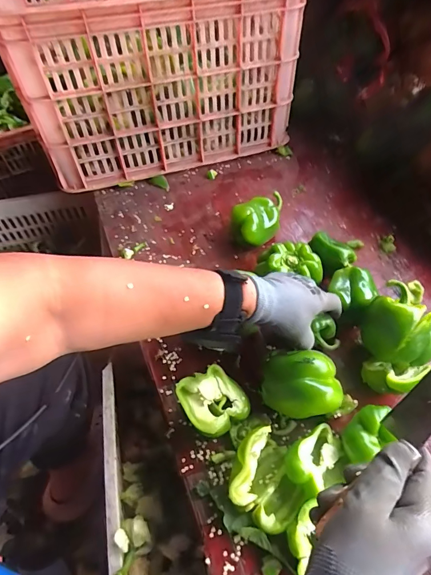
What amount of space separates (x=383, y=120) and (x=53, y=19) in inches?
22.82

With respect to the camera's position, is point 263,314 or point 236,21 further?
point 236,21

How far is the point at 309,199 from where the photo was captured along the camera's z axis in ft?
2.402

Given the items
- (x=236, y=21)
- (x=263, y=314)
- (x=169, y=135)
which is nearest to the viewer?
(x=263, y=314)

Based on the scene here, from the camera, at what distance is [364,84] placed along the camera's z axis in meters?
0.753

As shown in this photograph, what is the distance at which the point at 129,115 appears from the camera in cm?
67.8

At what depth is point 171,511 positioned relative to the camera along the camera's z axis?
46.8cm

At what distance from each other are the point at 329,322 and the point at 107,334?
290mm

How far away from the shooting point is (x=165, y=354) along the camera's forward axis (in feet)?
1.700

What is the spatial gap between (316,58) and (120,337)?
2.855 feet

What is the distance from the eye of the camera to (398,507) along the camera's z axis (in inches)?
9.30

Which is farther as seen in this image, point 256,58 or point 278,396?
point 256,58

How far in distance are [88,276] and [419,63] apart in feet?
2.307

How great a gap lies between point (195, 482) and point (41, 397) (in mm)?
199

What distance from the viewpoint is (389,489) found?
23.5 centimetres

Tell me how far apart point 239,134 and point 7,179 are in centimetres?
69.8

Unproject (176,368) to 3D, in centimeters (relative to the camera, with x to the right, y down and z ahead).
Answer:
(-5.4, 11.4, 50.9)

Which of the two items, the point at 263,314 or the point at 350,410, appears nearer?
the point at 263,314

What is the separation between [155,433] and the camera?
0.579m

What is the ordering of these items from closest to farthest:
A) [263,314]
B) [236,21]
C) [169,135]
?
[263,314] < [236,21] < [169,135]

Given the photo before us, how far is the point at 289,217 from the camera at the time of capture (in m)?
0.705

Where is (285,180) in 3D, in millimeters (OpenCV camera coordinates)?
(146, -214, 766)

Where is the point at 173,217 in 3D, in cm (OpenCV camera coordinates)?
(-7.7, -12.7, 70.8)
